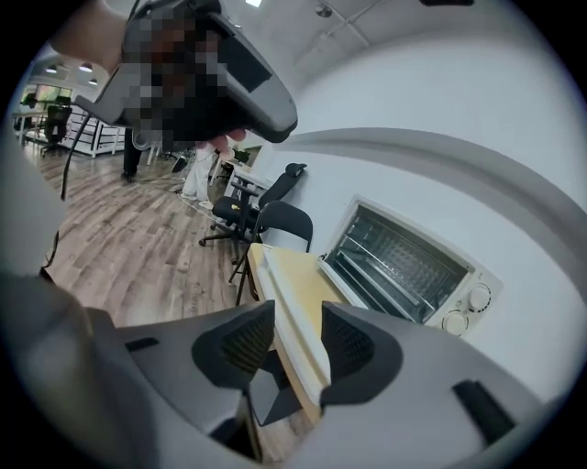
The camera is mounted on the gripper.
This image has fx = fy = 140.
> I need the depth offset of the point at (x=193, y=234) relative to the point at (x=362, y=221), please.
Approximately 0.8 m
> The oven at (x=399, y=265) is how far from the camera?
Approximately 0.5 m
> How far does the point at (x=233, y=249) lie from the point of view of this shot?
Approximately 1.4 m
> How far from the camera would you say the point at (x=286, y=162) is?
Approximately 1.9 m
